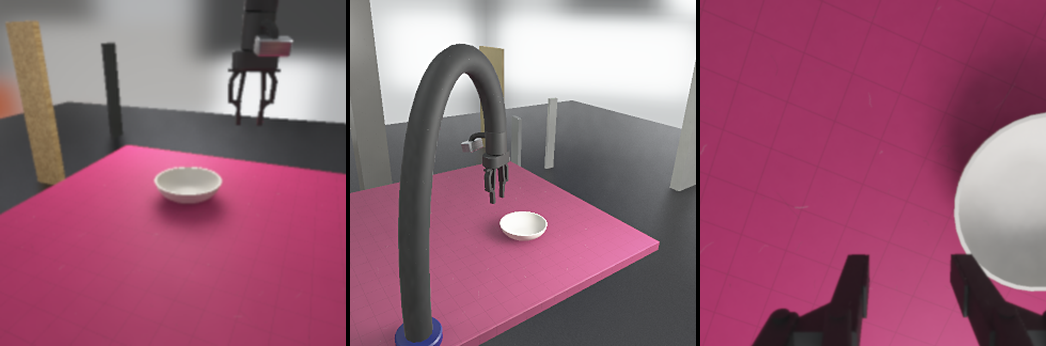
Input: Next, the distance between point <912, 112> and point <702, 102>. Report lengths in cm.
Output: 16.6 cm
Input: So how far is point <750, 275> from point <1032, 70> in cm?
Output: 29.2 cm
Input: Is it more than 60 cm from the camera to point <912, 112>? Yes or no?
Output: no
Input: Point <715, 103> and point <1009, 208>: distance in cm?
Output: 25.3 cm
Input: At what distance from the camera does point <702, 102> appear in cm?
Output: 27.8 cm
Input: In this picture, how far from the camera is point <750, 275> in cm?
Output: 30.9 cm
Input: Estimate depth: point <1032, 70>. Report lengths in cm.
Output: 26.9 cm
